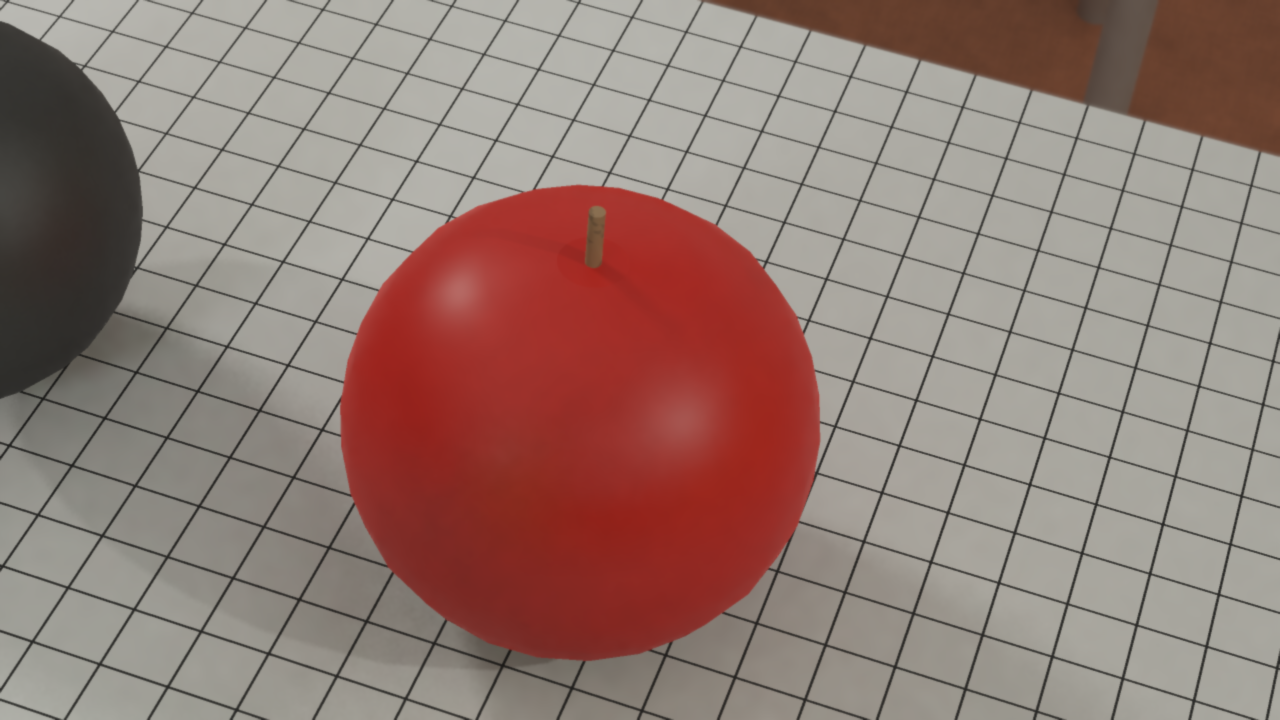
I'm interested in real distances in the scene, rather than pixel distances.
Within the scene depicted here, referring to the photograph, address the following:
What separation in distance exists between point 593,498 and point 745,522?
0.026m

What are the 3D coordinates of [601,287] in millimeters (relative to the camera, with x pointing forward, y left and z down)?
(369, 6, -11)

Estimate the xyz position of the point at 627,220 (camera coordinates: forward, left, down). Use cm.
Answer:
(38.1, 0.2, -2.1)

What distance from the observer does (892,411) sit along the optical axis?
452mm

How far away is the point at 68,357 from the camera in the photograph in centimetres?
42.0

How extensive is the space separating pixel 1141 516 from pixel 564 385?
12.8 centimetres

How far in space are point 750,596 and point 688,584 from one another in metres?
0.048

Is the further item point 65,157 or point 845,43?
point 845,43

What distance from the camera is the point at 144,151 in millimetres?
486

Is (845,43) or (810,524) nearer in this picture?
(810,524)

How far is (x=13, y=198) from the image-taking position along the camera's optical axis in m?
0.395

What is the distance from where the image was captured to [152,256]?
466 mm

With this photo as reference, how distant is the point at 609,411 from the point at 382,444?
3.7 centimetres

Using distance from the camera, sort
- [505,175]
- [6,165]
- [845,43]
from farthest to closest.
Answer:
[845,43] → [505,175] → [6,165]

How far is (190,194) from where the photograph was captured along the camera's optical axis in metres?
0.478

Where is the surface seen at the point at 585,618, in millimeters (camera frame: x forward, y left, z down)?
(373, 8, 39)

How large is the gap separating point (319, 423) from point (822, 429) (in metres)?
0.089

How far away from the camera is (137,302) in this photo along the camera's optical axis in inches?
18.00

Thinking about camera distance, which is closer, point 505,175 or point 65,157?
point 65,157

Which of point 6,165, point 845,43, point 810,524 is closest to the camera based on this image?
point 6,165

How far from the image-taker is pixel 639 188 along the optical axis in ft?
1.602

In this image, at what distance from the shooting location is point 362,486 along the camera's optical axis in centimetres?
38.2
